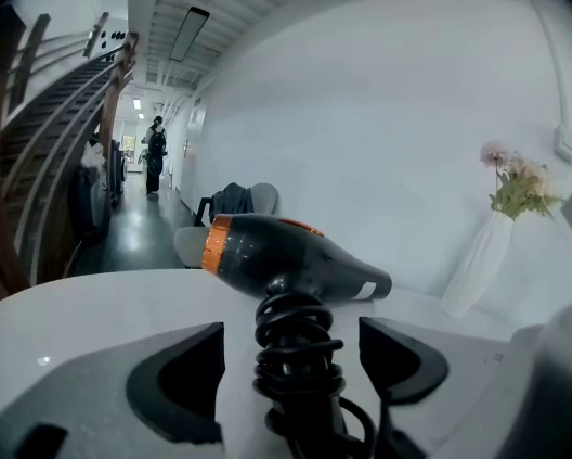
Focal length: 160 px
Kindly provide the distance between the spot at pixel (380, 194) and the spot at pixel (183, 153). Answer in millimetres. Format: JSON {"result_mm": 3365}
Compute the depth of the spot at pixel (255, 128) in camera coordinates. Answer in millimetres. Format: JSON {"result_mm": 1085}
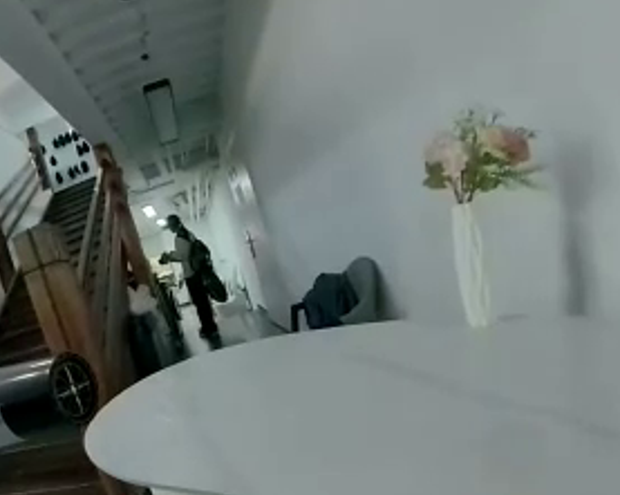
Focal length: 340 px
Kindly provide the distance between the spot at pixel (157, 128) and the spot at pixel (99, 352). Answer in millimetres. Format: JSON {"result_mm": 2467}
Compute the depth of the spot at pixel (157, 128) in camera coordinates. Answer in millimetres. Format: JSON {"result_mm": 2907}
